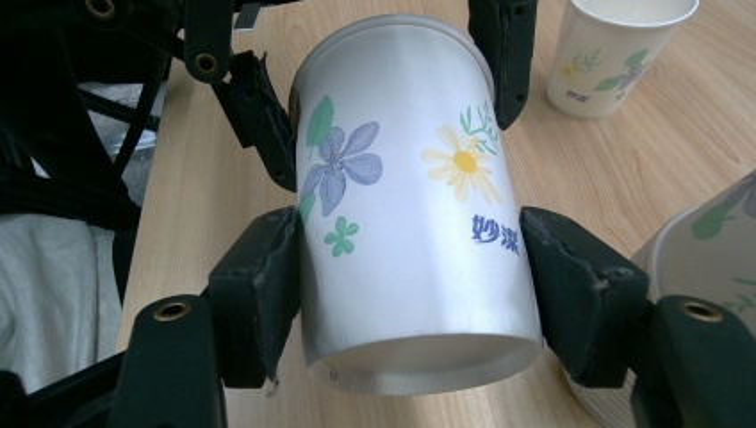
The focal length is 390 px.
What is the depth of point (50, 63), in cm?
31.0
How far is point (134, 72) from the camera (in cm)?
125.9
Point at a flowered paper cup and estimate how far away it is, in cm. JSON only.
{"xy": [414, 205], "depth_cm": 7.4}
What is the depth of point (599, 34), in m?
0.229
